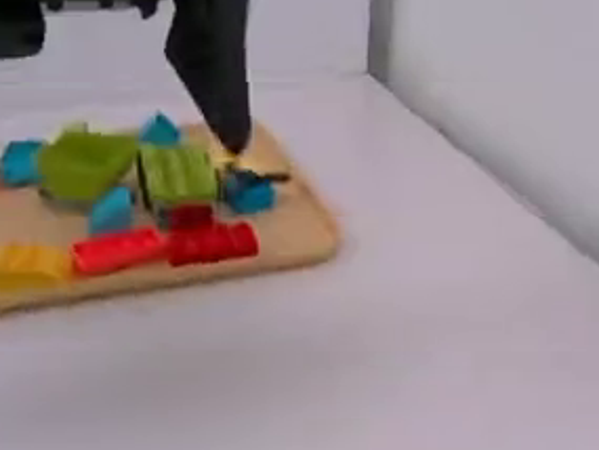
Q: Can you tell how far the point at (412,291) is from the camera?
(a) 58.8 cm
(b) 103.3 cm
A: (a)
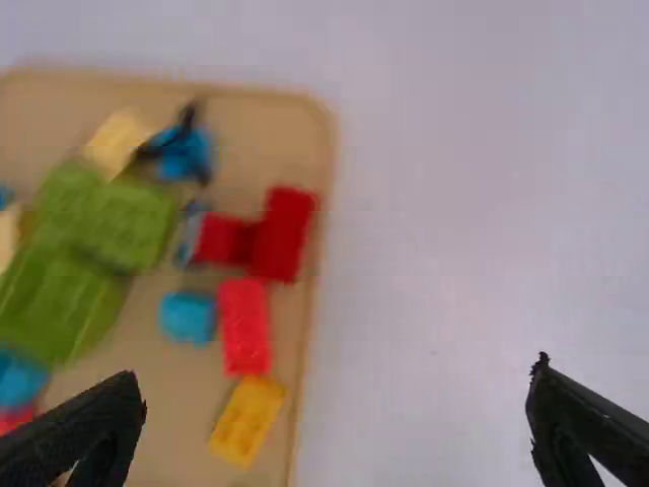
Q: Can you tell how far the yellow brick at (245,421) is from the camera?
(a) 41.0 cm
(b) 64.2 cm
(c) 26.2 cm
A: (c)
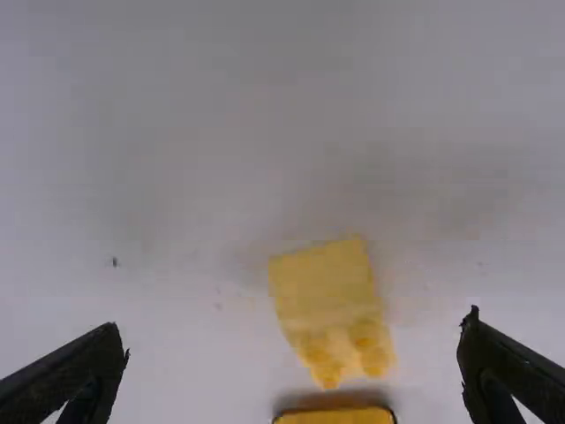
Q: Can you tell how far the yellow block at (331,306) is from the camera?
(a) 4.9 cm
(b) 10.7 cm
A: (b)
